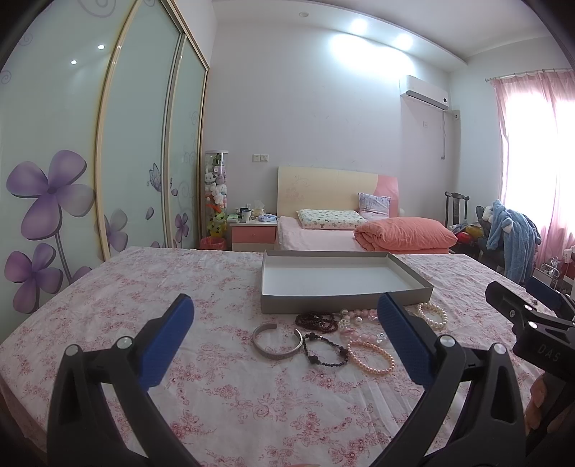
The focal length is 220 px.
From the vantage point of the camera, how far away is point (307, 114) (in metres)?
2.21

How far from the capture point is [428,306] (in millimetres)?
334

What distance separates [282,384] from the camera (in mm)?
199

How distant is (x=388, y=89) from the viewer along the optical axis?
2174mm

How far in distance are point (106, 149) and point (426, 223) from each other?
6.681 ft

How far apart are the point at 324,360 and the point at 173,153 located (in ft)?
5.91

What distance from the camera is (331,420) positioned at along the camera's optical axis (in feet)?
0.50

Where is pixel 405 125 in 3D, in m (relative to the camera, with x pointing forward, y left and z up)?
(2.315, -1.548, 1.422)

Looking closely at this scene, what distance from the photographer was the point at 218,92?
2046 mm

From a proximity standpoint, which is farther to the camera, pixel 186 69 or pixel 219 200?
pixel 219 200

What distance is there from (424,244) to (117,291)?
5.223ft

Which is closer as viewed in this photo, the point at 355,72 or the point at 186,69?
the point at 186,69

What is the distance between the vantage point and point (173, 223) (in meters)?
1.63

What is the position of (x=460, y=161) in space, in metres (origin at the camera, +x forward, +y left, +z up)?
(2.344, -2.517, 1.055)

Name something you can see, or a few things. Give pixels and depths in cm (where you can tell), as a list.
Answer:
- pink nightstand (253, 235): 213.9 cm
- orange duvet (402, 235): 131.2 cm
- silver cuff (277, 355): 23.7 cm
- white pearl bracelet (433, 316)
- pink pearl bracelet (371, 356)
- black bead bracelet (325, 350)

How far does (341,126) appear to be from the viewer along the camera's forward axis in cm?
227.7

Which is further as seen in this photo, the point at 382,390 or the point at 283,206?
the point at 283,206

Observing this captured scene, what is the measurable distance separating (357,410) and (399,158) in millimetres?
2875
